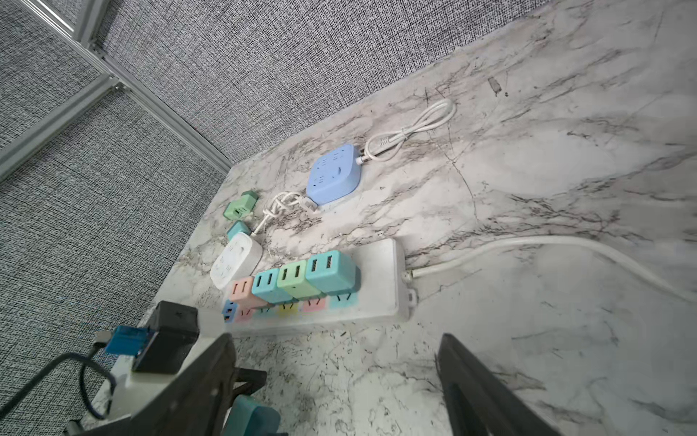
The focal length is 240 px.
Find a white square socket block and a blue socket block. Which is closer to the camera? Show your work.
White square socket block: at (238, 259), depth ≈ 45.2 cm
Blue socket block: at (335, 173), depth ≈ 41.1 cm
Comparison: 41.1 < 45.2
Closer: blue socket block
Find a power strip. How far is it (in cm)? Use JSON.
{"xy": [383, 302], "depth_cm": 23.4}
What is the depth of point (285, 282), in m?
0.264
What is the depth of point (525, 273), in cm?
20.8
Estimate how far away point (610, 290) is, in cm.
17.3
